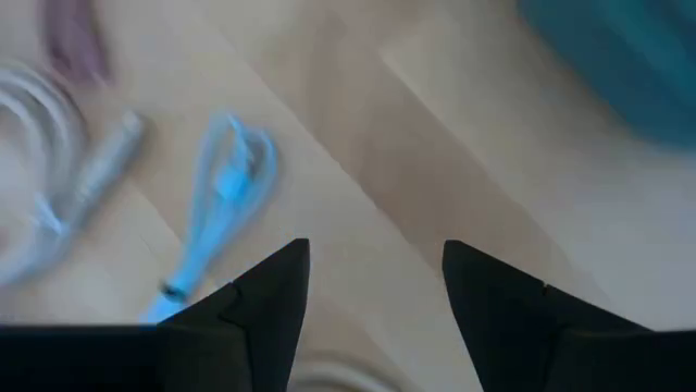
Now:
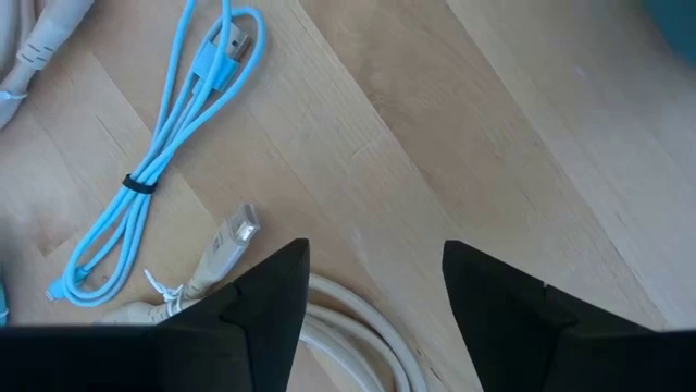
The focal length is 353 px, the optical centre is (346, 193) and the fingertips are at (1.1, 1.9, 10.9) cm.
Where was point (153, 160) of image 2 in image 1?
[187, 270]
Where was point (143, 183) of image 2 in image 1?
[178, 290]
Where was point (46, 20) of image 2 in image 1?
[99, 161]
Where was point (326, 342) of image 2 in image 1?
out of view
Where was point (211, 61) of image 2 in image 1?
[232, 182]
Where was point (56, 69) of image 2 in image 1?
[106, 205]
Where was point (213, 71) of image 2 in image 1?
[235, 190]
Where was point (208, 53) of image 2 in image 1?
[227, 175]
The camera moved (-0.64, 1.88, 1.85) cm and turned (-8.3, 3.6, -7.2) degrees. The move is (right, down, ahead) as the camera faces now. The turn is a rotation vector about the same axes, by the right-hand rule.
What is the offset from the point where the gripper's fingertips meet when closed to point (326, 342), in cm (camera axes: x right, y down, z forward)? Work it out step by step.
Match in image 1: out of view, so can't triangulate
Depth by eye ≈ 16.6 cm
Right of the camera = (x − centre x) × depth ÷ focal length = (326 − 346) × 16.6 ÷ 353 = -0.9 cm
Down from the camera = (y − centre y) × depth ÷ focal length = (342 − 193) × 16.6 ÷ 353 = 7.0 cm
From the fingertips = (right, down, depth) − fingertips = (-0.9, 7.0, 16.6) − (1.1, 1.9, 10.9) = (-2.0, 5.1, 5.7) cm
Between the fingers? no
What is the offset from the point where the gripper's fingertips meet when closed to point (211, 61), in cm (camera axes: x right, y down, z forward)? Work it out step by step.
Match in image 1: (232, 182)
Lens distortion: small
Without the rotation = (232, 182) rotated by (8.3, -3.6, 7.2) degrees = (210, 113)
Disparity in y = 113 − 61 = 52 px
Pixels from centre = 113 − 193 = -80 px
Depth = (focal length × move down − pixels from centre × move ahead) ÷ disparity = (353 × 1.88 − (-80) × 1.85) ÷ 52 = (663.64 − (-148)) ÷ 52 = 811.64 ÷ 52 = 15.6 cm
Right of the camera = (x − centre x) × depth ÷ focal length = (211 − 346) × 15.6 ÷ 353 = -6.0 cm
Down from the camera = (y − centre y) × depth ÷ focal length = (61 − 193) × 15.6 ÷ 353 = -5.8 cm
From the fingertips = (right, down, depth) − fingertips = (-6.0, -5.8, 15.6) − (1.1, 1.9, 10.9) = (-7.1, -7.7, 4.7) cm
Between the fingers? no
